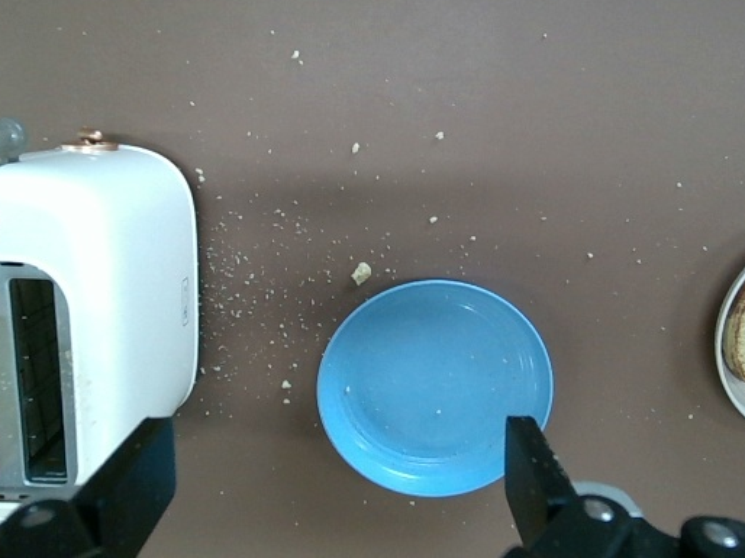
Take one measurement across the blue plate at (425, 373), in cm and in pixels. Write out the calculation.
True span ~ 19.6 cm
Edge pixels: (359, 472), (505, 302)
Apparent span = sqrt((505 - 359)**2 + (472 - 302)**2) = 224 px
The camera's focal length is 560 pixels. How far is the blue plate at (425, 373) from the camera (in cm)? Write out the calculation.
Distance from the camera = focal length * true span / apparent span = 560 * 19.6 / 224 = 49.0 cm
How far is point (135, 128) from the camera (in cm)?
45.3
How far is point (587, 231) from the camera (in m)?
0.471
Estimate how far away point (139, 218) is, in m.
0.358
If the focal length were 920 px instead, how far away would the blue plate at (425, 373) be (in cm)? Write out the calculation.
Distance from the camera = focal length * true span / apparent span = 920 * 19.6 / 224 = 80.5 cm
